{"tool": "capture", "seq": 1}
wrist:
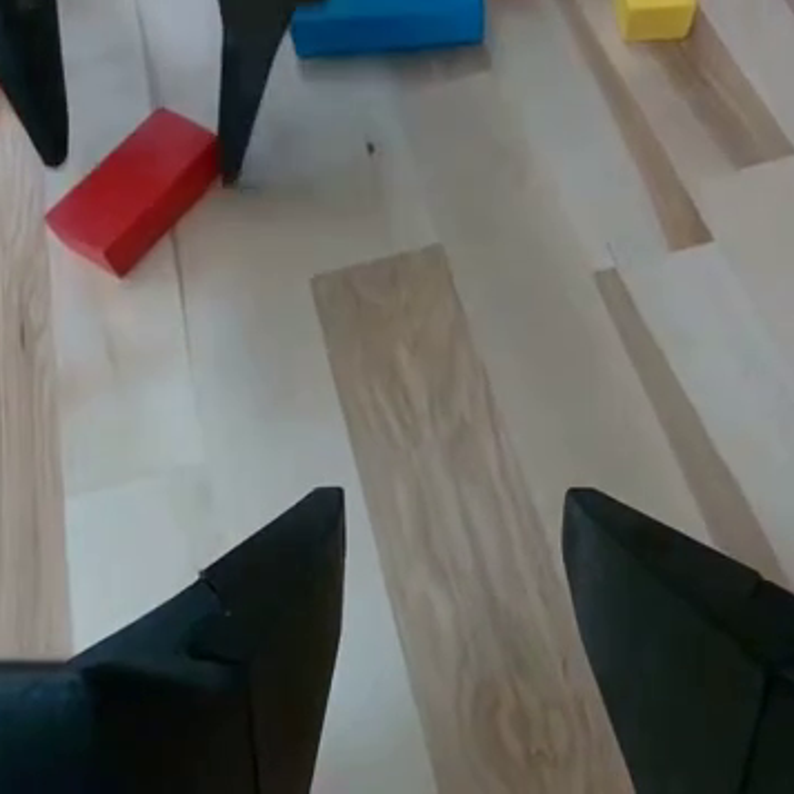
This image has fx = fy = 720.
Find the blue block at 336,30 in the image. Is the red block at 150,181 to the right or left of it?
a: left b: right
a
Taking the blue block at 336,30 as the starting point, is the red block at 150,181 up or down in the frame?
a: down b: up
a
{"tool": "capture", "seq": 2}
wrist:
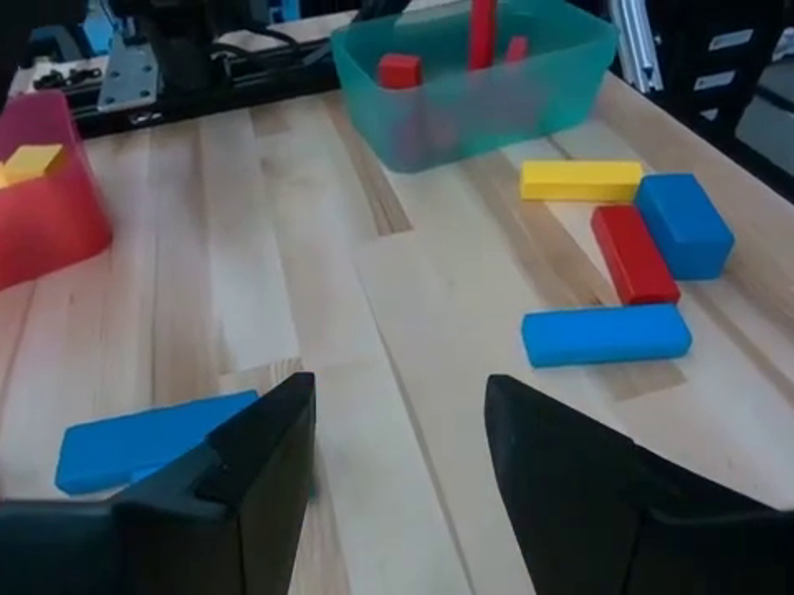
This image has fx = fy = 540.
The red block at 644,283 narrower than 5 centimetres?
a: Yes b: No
a
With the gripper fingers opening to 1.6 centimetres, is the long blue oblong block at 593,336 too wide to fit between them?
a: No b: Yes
b
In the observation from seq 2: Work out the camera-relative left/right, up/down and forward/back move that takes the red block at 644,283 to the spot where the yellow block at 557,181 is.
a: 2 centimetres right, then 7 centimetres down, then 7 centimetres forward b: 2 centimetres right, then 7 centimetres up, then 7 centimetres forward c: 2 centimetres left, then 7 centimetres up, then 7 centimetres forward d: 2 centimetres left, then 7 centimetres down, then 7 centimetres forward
c
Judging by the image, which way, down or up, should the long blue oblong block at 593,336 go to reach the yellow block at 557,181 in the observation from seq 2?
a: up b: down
a
